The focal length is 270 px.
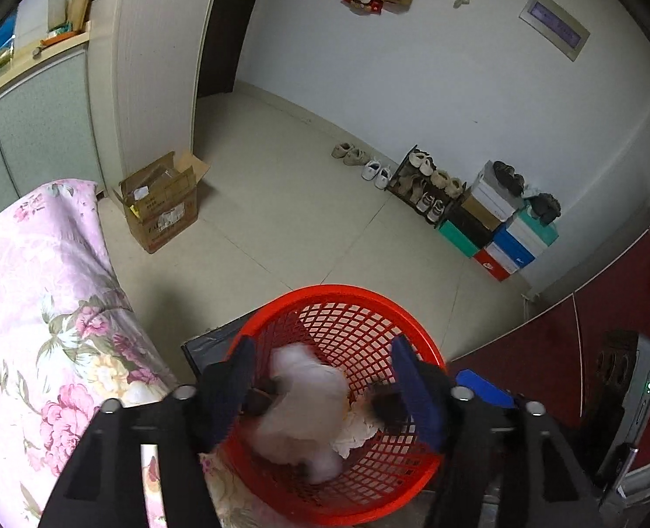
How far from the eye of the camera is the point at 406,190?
1.532 metres

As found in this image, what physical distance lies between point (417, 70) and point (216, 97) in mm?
1458

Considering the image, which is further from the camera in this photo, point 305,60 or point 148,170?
point 305,60

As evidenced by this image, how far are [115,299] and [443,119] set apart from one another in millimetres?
1710

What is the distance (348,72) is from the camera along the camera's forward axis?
1.420m

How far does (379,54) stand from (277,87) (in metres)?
0.838

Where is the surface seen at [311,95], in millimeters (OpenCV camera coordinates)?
(-89, -1203, 1651)

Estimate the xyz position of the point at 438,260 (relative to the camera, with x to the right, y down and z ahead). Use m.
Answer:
(0.622, -0.025, 1.396)

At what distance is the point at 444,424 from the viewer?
68 mm

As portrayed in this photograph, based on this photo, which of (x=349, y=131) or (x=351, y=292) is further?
(x=349, y=131)

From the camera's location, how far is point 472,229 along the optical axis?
1438mm

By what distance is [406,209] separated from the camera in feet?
5.082

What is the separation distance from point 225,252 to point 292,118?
1.296 metres

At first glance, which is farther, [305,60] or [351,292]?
[305,60]

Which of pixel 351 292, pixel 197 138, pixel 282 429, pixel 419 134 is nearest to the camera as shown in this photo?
pixel 282 429

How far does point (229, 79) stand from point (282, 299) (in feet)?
7.401

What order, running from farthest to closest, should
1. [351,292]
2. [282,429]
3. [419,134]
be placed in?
[419,134]
[351,292]
[282,429]

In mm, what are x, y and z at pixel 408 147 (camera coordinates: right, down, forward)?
(541, -755, 1574)

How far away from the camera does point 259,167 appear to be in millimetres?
1333

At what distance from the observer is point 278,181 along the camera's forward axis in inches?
51.68

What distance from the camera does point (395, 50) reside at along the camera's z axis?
118.3cm

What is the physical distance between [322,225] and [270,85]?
4.480ft

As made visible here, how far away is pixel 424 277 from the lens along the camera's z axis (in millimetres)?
1274
